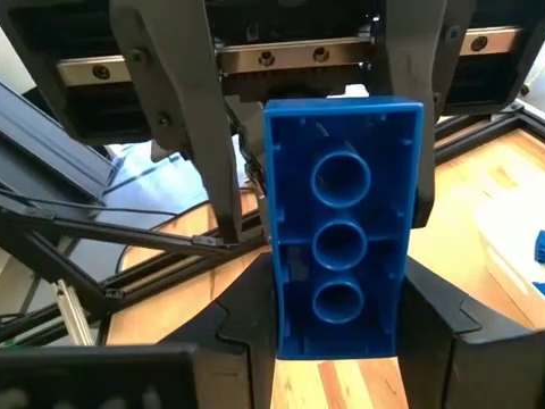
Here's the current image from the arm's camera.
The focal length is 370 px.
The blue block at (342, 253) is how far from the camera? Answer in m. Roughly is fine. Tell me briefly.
Measured from the camera, the blue block at (342, 253) is 0.09 m away.
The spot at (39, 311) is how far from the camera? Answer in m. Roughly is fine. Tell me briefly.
Measured from the camera, the spot at (39, 311) is 0.68 m away.
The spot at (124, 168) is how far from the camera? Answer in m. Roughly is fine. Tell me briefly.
Measured from the camera, the spot at (124, 168) is 3.28 m away.
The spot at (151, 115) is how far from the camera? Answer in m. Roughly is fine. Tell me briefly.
Measured from the camera, the spot at (151, 115) is 0.14 m away.
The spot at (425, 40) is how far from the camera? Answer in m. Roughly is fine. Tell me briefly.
Measured from the camera, the spot at (425, 40) is 0.13 m away.
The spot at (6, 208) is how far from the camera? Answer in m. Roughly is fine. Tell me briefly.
Measured from the camera, the spot at (6, 208) is 0.49 m away.
